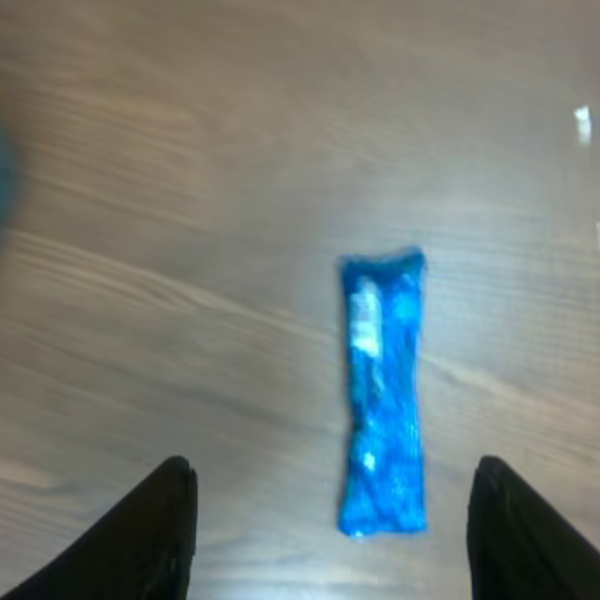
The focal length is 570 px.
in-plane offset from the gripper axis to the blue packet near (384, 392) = right: 40 millimetres, then down: 157 millimetres
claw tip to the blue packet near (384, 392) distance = 289 millimetres
